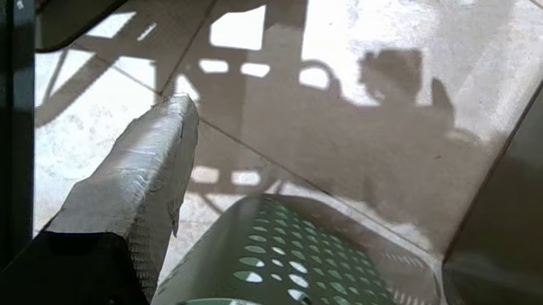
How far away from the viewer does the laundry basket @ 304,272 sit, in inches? 16.3in
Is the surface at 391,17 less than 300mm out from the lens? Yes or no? no
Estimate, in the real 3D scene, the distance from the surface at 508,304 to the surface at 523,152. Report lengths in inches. 7.3in
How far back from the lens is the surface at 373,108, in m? 0.608m
